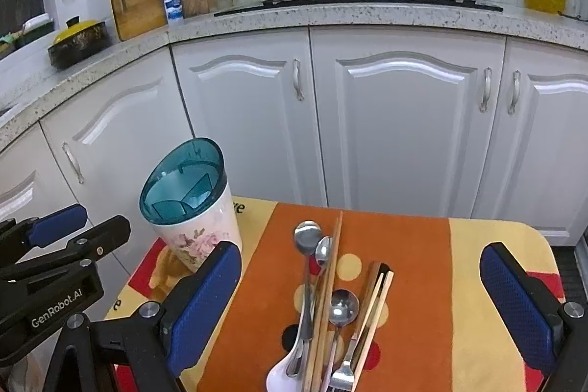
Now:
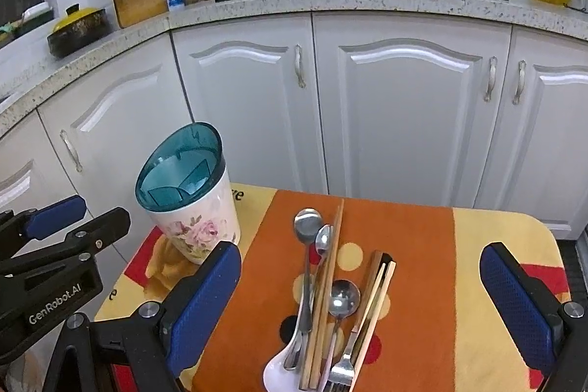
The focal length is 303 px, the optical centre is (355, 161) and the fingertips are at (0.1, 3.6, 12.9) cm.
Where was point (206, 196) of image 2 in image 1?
[209, 209]
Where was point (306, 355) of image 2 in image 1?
[307, 362]
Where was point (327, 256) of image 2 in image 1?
[327, 266]
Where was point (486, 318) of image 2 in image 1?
[483, 324]
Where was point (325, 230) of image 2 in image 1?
[325, 242]
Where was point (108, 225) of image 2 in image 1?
[108, 232]
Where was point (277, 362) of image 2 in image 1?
[279, 369]
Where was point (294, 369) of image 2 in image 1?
[296, 376]
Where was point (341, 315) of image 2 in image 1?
[341, 324]
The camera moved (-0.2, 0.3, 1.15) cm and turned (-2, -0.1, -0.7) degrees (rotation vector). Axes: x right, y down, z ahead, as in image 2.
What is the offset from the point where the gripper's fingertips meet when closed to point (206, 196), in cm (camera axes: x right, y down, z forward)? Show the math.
Same point in image 1: (209, 209)
Lens distortion: too large to triangulate
Estimated depth: about 28.8 cm
Right of the camera: about -15.6 cm
Down from the camera: about 3.6 cm
Offset = (right, down, depth) - fingertips = (-15.6, 3.6, 28.8) - (0.1, 3.6, 12.9) = (-15.7, 0.0, 15.9) cm
Between the fingers? no
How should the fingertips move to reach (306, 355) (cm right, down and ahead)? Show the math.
Same point in image 1: (307, 362)
Lens distortion: too large to triangulate
Estimated depth: about 23.9 cm
Right of the camera: about -4.7 cm
Down from the camera: about 18.3 cm
Offset = (right, down, depth) - fingertips = (-4.7, 18.3, 23.9) - (0.1, 3.6, 12.9) = (-4.8, 14.7, 11.0) cm
Between the fingers? no
